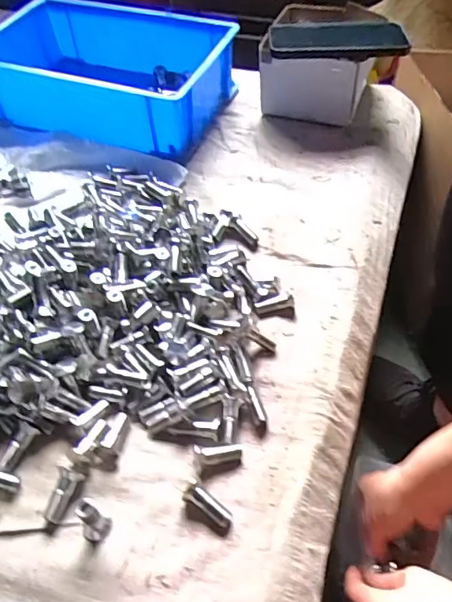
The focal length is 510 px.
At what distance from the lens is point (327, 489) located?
0.36m

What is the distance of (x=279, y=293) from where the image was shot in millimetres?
467

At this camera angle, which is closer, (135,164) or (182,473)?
(182,473)

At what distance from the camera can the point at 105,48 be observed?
77.9 cm

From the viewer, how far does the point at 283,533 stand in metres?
0.32

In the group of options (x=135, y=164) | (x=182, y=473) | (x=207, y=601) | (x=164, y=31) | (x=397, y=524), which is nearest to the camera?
(x=207, y=601)

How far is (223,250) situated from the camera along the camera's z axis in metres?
0.51

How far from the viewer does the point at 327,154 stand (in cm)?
62.8

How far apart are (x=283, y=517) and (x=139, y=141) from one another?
1.570 ft

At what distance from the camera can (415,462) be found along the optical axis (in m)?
0.40

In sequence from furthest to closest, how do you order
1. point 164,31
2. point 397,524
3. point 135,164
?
point 164,31
point 135,164
point 397,524

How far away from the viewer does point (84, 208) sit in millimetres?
562

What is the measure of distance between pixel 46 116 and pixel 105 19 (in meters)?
0.19

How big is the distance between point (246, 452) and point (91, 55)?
676 millimetres

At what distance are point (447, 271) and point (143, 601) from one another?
0.36m

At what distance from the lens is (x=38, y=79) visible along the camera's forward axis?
620 millimetres

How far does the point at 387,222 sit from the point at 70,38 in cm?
55.5

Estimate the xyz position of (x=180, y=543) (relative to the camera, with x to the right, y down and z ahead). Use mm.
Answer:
(-30, 160, 329)

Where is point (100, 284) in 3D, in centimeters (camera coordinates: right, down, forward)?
(-10.8, -1.4, 44.8)

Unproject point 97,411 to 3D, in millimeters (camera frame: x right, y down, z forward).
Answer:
(-100, 87, 397)

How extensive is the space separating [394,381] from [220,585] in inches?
17.63

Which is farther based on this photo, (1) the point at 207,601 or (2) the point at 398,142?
(2) the point at 398,142
